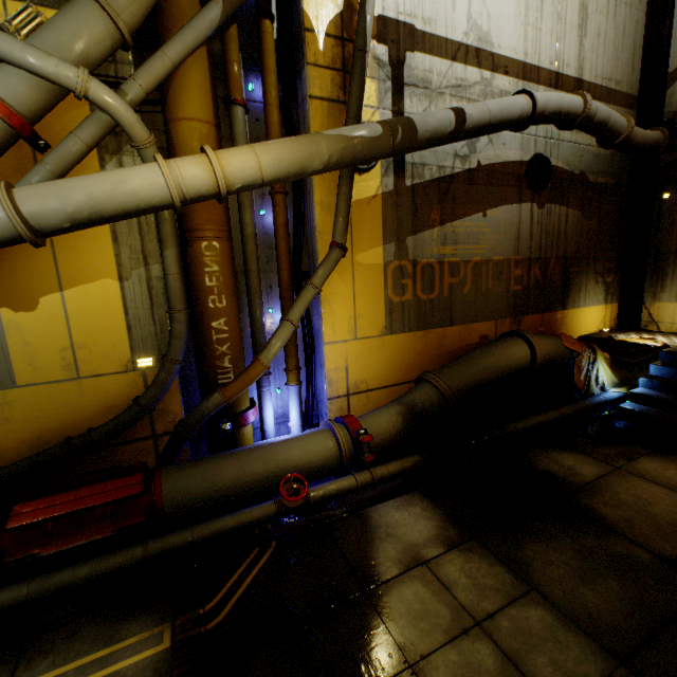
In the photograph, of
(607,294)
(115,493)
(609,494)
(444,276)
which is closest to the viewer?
(115,493)

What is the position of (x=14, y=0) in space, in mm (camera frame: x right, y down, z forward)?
(-3719, -3877, 3883)

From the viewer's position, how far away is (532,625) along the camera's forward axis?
3.02 meters

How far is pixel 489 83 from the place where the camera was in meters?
6.87

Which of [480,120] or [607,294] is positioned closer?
[480,120]

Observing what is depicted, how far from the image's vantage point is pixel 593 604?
10.4 ft

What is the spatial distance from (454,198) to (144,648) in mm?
7966

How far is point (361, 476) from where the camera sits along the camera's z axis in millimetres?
4891

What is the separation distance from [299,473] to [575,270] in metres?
8.74

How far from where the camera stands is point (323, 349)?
6.14 meters

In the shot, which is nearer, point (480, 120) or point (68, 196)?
point (68, 196)

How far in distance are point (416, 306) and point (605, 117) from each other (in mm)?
5234

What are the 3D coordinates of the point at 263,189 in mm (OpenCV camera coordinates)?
(-1268, -2526, 5754)

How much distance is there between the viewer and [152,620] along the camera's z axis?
3.26 meters

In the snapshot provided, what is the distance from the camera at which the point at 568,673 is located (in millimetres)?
2658

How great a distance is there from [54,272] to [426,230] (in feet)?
19.9

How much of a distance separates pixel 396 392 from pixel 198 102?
5823 mm

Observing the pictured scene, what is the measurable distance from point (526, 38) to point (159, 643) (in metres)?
11.4

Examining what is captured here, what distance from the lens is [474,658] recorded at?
279cm

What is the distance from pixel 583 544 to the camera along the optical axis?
152 inches

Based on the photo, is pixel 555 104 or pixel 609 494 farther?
pixel 555 104

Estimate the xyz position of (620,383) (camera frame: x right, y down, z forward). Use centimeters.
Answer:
(661, 105, 794)

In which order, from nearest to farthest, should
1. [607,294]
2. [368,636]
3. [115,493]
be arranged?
[368,636], [115,493], [607,294]
